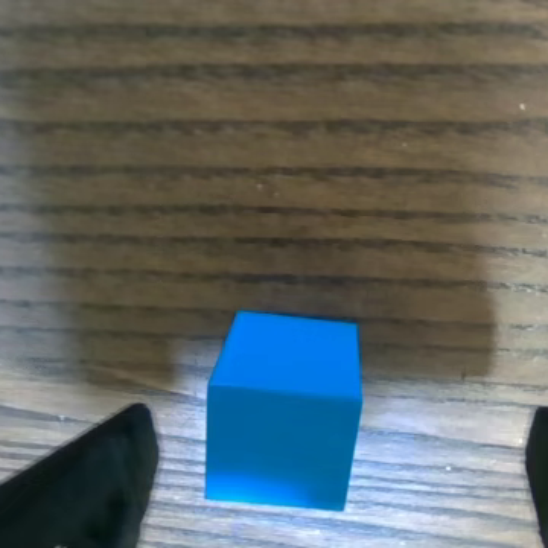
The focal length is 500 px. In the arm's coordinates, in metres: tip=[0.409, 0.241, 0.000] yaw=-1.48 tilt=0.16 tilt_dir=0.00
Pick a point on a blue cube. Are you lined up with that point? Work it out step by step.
Blue cube: at (285, 382)
Spot straight below the gripper: (340, 432)
Gap right in the image ≈ -0.010 m
Gap up in the image ≈ 0.017 m
Image right, in the arm's axes = (cos(yaw), sin(yaw)) = (cos(-1.48), sin(-1.48)) = (0.091, -0.996)
Image up, in the arm's axes = (-sin(yaw), cos(yaw)) = (0.996, 0.091)
Move = gap right × image right + gap up × image up = -0.010 × (0.091, -0.996) + 0.017 × (0.996, 0.091) = (0.016, 0.012) m
Target = tip + move = (0.409, 0.241) + (0.016, 0.012) = (0.425, 0.253) m
Length of the move = √(0.016² + 0.012²) = 0.02000 m
Lined up (within 0.02 m)? 0.02000 ≥ 0.02, so no
